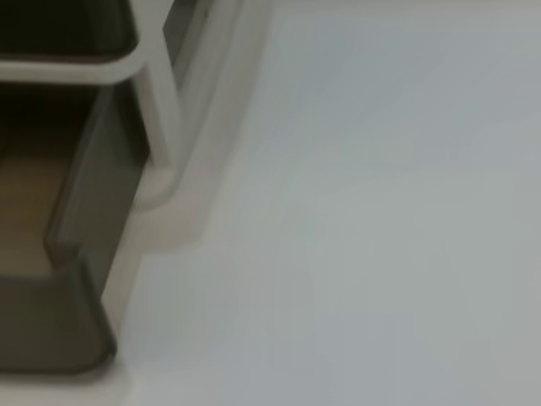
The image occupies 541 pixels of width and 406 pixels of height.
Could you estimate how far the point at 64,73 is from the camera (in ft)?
1.417

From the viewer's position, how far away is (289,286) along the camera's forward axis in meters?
0.456

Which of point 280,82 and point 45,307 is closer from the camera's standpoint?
point 45,307

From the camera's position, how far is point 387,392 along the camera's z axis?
16.14 inches

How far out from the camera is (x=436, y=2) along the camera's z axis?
23.94 inches

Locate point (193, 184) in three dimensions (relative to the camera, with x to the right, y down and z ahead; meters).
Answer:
(-0.042, -0.010, 0.509)

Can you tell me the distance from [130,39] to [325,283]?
0.148 metres

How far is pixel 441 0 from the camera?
60.8 cm

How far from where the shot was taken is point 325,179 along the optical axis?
19.83 inches

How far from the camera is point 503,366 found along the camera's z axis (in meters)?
0.414

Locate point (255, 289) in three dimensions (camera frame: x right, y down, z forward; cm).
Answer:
(-0.7, 4.2, 45.6)

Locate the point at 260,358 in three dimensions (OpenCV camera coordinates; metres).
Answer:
(-0.005, 0.072, 0.429)

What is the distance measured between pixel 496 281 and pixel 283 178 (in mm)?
130

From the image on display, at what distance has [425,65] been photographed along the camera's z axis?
0.564 meters

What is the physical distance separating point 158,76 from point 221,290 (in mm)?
110

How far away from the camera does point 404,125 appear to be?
528mm

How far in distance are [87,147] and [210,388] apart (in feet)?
0.397

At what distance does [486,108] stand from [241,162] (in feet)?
0.473

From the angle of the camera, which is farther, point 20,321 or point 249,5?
point 249,5

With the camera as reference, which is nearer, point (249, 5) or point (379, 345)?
point (379, 345)

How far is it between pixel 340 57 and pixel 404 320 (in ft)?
0.661
